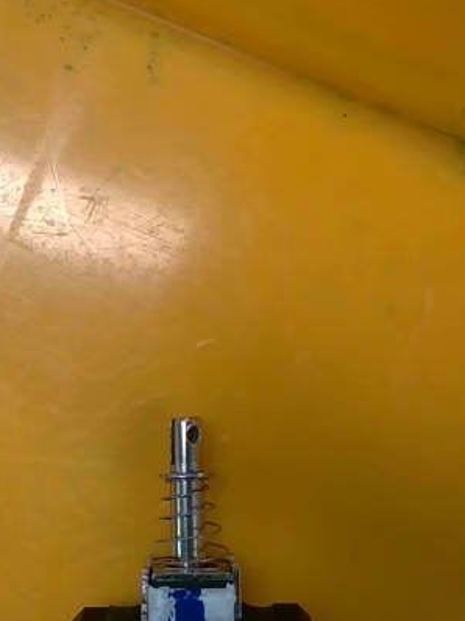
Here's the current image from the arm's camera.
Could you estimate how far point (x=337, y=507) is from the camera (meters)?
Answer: 0.109
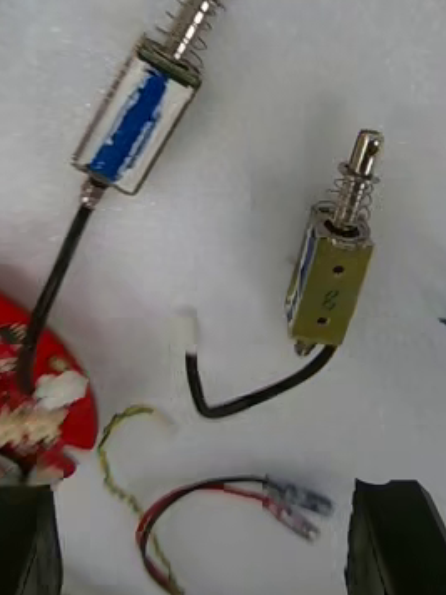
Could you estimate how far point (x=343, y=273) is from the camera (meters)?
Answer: 0.150
